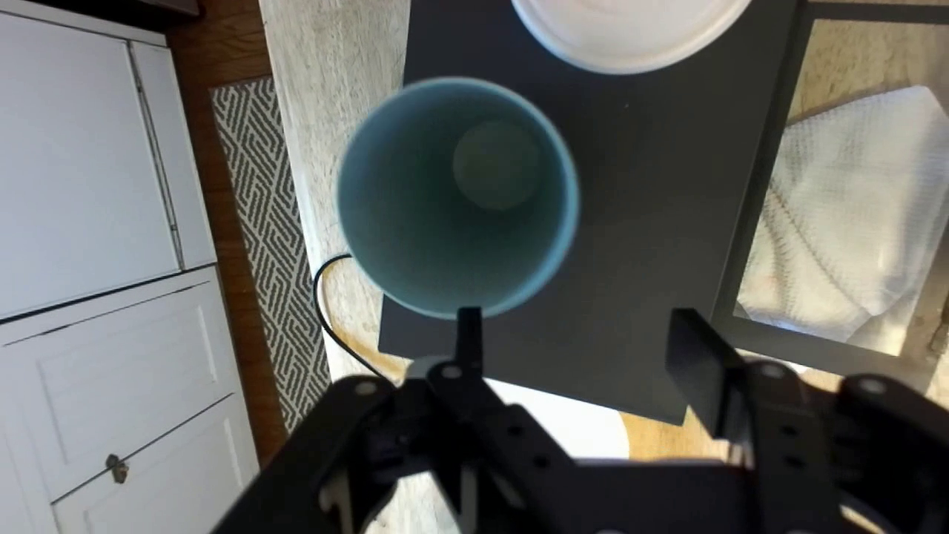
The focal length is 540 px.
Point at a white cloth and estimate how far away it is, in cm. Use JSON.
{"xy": [851, 223], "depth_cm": 44.5}
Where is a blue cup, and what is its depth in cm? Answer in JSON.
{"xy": [460, 191], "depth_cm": 32.5}
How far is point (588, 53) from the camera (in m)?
0.18
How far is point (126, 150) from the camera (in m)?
1.36
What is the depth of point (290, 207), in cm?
154.6
